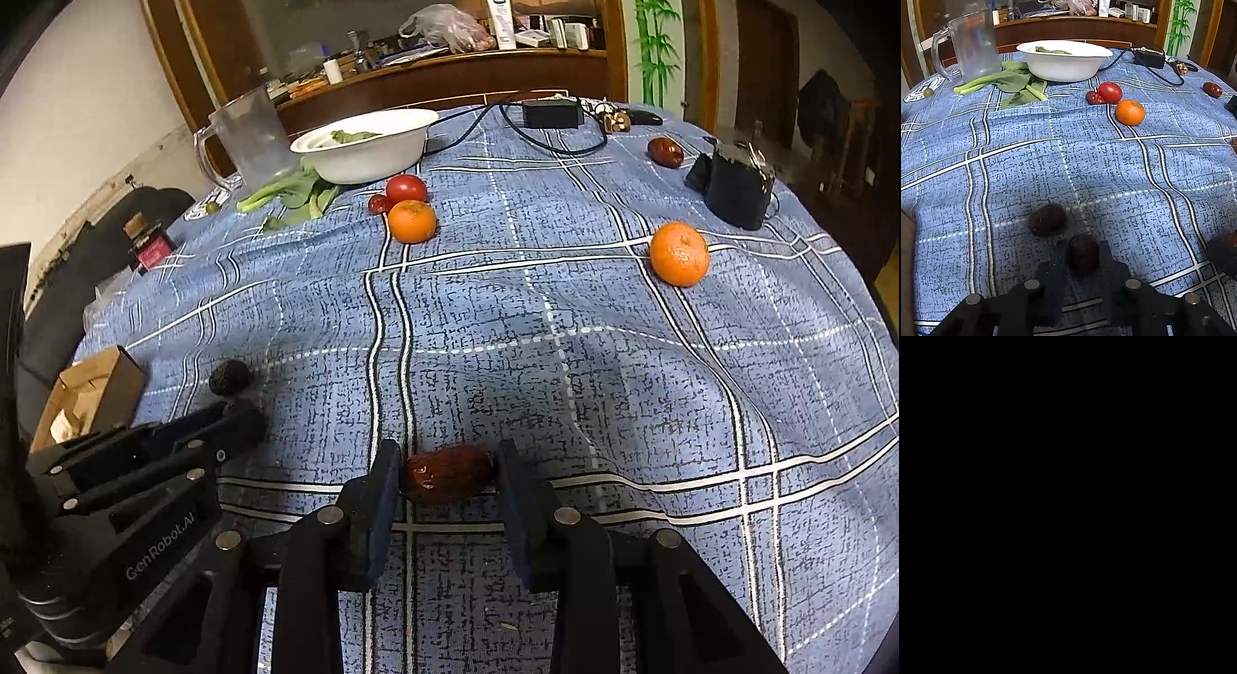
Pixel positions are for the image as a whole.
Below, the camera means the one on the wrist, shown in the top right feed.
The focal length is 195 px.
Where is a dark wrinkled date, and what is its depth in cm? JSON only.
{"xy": [1082, 257], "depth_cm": 11.3}
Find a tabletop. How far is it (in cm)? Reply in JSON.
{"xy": [1115, 178], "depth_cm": 16.2}
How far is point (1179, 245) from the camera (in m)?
0.130
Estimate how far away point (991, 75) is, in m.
0.261
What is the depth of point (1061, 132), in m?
0.190
